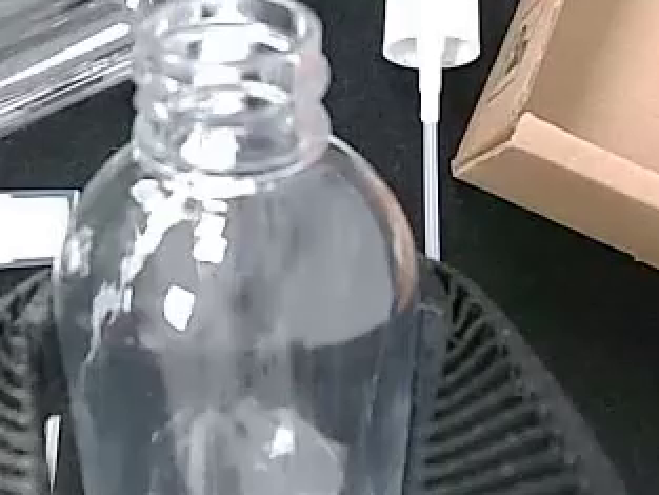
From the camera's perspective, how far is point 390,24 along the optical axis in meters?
0.230

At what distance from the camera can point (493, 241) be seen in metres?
0.244

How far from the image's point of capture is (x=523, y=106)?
0.197 meters

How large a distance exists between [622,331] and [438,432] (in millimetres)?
154

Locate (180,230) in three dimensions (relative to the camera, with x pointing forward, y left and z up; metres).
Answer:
(0.109, 0.017, 0.002)

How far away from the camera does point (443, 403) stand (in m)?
0.108

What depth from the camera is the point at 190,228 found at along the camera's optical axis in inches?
4.29

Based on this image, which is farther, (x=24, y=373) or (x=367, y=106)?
(x=367, y=106)

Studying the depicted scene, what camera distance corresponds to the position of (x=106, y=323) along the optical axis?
0.368 feet

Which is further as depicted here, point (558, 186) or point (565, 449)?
point (558, 186)

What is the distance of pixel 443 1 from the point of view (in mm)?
225

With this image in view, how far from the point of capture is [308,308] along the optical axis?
112 mm

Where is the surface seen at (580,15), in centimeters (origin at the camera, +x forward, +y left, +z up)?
(24.5, -6.4, 5.9)

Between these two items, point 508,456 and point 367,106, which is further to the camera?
point 367,106

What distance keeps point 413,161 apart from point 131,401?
0.453ft

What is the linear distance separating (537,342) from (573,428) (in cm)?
14.4

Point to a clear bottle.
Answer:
(234, 367)

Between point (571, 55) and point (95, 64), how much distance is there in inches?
4.69
